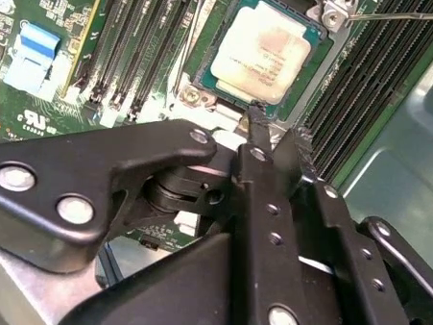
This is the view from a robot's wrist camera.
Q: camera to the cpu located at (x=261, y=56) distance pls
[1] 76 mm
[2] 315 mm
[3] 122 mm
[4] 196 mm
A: [4] 196 mm
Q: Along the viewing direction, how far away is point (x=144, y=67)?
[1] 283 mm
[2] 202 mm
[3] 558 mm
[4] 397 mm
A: [2] 202 mm
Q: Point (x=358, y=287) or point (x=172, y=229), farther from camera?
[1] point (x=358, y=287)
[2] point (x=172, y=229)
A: [2] point (x=172, y=229)
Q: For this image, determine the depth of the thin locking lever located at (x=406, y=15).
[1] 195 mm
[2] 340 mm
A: [1] 195 mm
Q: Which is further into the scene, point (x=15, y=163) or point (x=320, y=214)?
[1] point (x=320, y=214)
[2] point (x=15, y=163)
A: [1] point (x=320, y=214)
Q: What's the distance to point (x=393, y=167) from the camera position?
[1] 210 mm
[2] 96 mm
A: [1] 210 mm
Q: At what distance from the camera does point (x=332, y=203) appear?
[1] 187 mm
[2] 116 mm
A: [2] 116 mm
